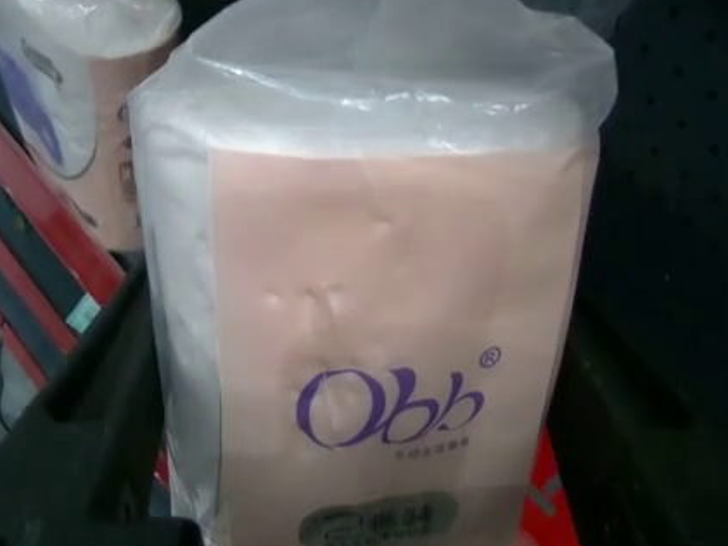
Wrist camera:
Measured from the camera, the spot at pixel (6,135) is 42.0 cm away.
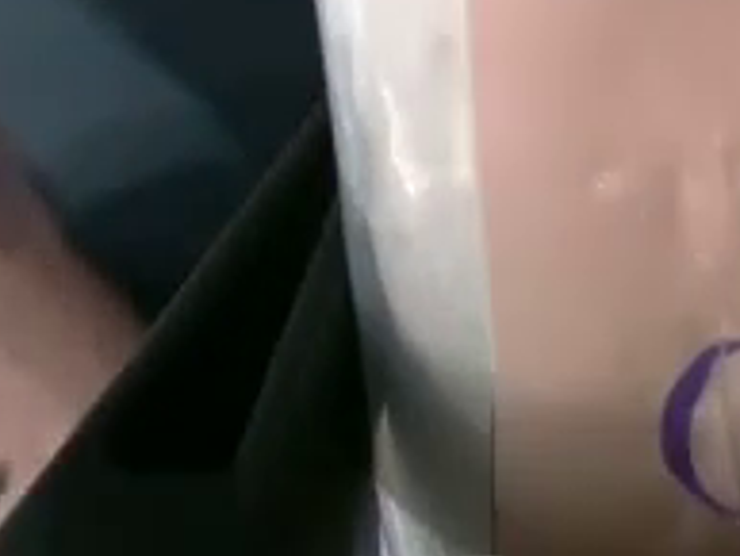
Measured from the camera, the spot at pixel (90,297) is 26.8 cm away.
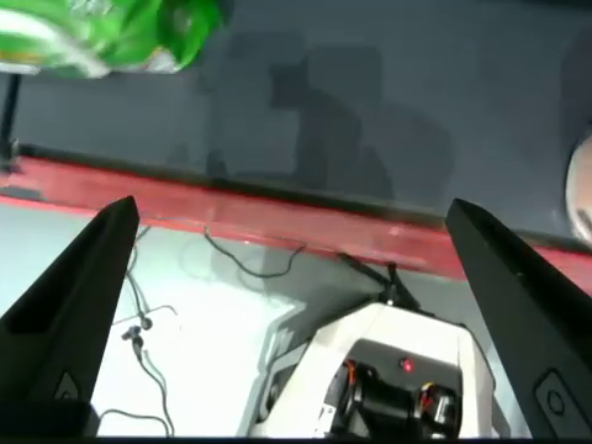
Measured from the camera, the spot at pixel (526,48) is 24.3 cm away.
